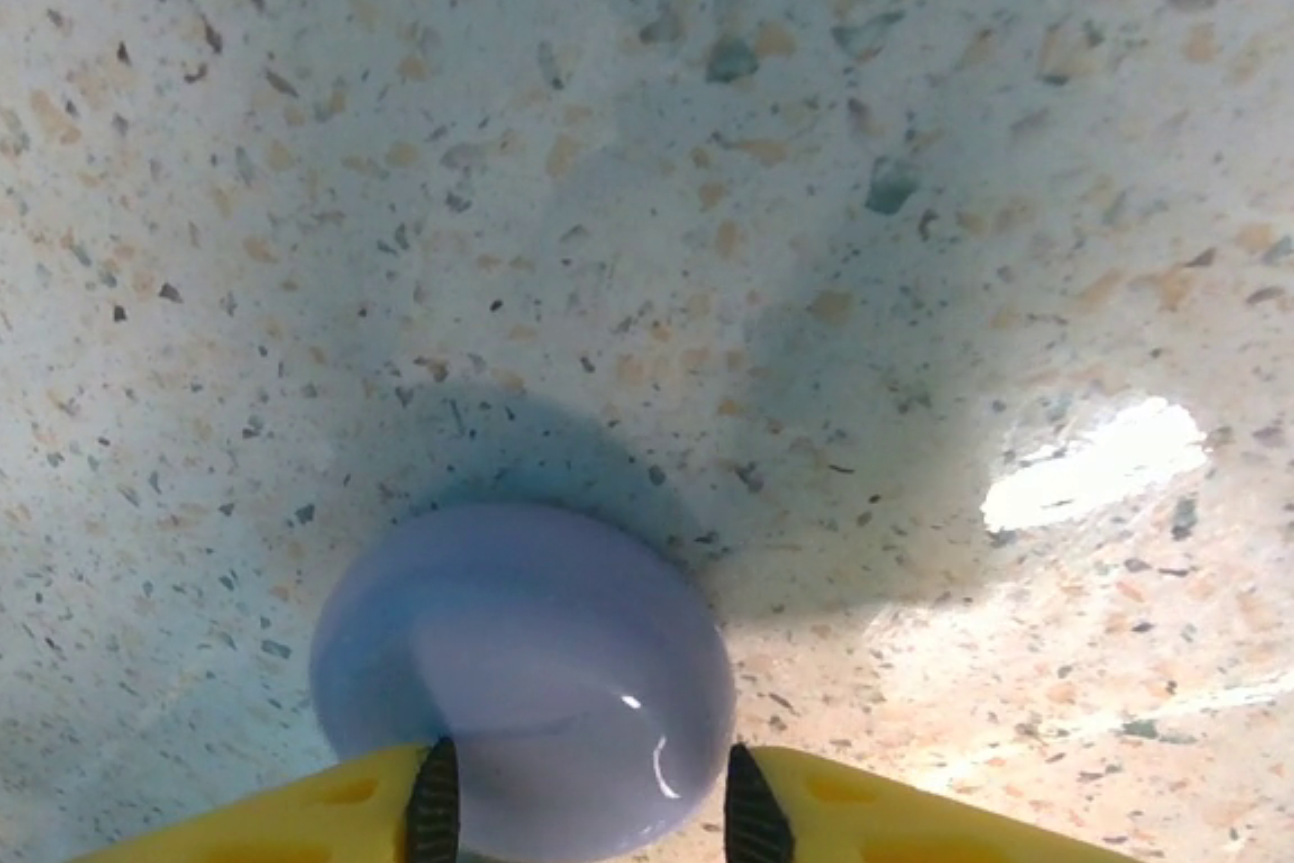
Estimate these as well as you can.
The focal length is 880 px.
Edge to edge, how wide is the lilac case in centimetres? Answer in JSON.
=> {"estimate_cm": 3.1}
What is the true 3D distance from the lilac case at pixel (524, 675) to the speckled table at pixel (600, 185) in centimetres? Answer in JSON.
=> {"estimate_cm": 4.8}
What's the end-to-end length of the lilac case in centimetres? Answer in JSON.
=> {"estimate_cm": 4.5}
